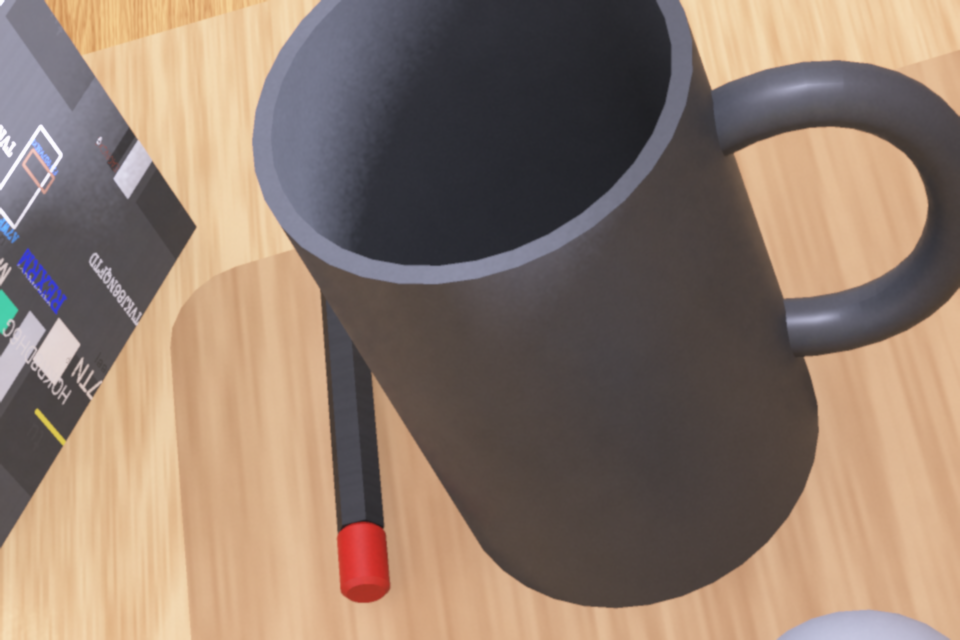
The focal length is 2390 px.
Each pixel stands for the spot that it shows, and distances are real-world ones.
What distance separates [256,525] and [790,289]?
0.11 m

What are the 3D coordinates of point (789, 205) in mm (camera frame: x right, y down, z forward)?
(58, -21, 446)

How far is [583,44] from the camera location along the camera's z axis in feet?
1.25

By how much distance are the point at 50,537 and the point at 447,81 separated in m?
0.13

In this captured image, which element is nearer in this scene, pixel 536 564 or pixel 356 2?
pixel 356 2

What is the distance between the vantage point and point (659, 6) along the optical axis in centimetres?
34.5

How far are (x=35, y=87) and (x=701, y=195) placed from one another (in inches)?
5.67

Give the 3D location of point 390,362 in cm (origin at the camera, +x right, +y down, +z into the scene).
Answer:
(-1.3, 0.6, 35.8)

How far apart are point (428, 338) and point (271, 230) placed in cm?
14.3

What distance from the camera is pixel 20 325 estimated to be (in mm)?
444

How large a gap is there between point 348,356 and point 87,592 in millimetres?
65

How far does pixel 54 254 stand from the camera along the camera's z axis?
0.45 metres

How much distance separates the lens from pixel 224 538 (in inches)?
17.40

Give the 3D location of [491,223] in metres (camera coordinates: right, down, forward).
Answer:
(0.002, -0.017, 0.418)

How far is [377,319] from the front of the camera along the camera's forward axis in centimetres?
34.5

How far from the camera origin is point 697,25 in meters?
0.48

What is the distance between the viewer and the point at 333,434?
0.44 meters

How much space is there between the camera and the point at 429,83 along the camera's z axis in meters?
0.39

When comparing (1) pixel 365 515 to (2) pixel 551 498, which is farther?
(1) pixel 365 515

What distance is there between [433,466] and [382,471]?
0.04 meters
